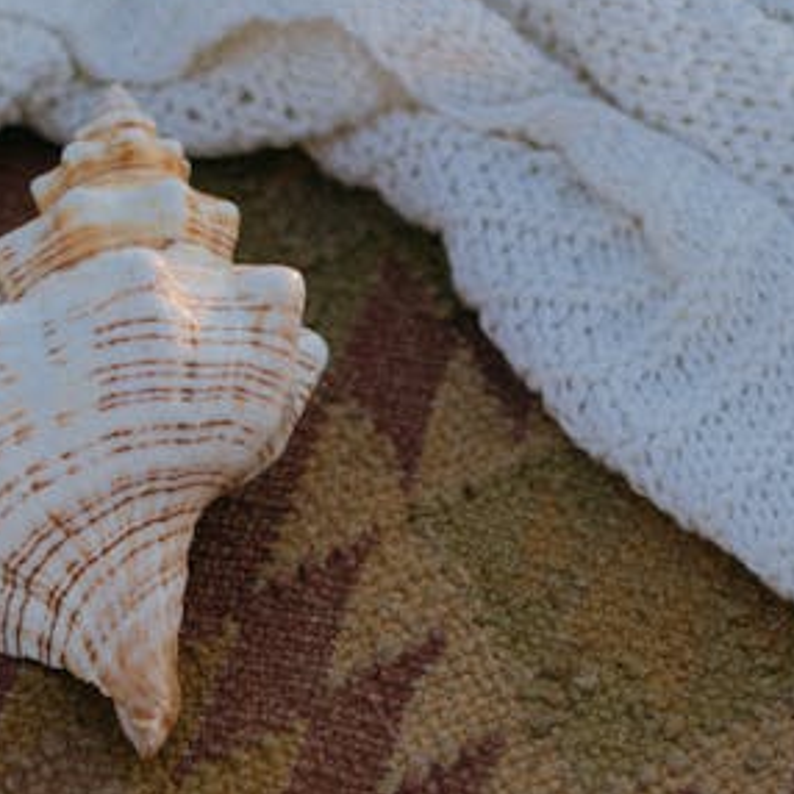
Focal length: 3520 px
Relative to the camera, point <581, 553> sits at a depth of 27.8 inches.
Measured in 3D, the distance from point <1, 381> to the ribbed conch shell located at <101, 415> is 0.8 inches.
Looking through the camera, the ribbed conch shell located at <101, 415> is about 25.9 inches away.
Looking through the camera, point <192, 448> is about 26.3 inches away.
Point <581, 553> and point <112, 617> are 4.2 inches apart.
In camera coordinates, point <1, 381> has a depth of 26.1 inches.
